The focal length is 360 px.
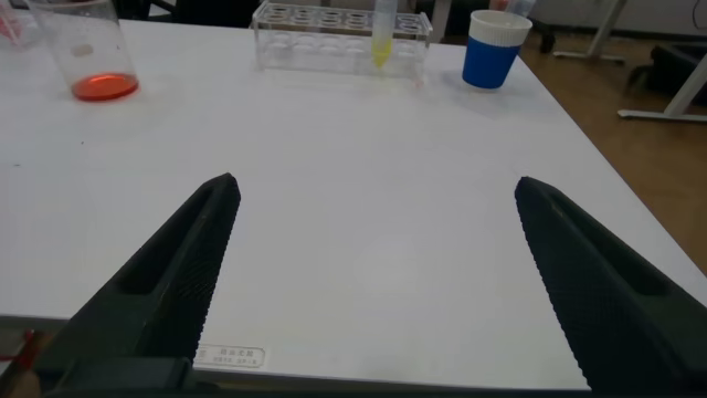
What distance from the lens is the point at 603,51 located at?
2837mm

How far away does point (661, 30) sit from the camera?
10.352ft

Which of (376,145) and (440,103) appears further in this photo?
(440,103)

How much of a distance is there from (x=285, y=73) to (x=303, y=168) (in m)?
0.218

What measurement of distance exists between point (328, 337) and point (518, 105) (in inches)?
16.10

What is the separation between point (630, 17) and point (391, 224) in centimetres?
401.0

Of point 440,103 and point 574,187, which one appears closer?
point 574,187

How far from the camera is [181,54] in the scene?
1.764 feet

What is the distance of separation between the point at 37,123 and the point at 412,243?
1.367 feet

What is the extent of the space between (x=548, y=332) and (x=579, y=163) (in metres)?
0.230

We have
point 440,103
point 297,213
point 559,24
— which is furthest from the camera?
point 559,24

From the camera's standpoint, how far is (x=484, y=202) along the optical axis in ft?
1.102

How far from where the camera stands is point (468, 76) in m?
0.507

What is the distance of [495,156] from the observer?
39.1 cm

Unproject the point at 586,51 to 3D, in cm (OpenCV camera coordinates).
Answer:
(188.2, -121.0, 283.6)

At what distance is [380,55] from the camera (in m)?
0.499

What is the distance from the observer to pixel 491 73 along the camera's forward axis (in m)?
0.483

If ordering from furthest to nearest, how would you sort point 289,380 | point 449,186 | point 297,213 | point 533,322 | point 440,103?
1. point 440,103
2. point 449,186
3. point 297,213
4. point 533,322
5. point 289,380

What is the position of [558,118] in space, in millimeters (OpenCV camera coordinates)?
(268, -108, 458)

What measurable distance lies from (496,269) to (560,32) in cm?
371.3

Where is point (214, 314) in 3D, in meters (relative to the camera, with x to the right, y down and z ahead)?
(-0.090, 0.074, 0.237)

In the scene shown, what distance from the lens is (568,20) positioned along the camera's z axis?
10.203ft

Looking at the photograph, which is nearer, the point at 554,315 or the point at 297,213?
the point at 554,315
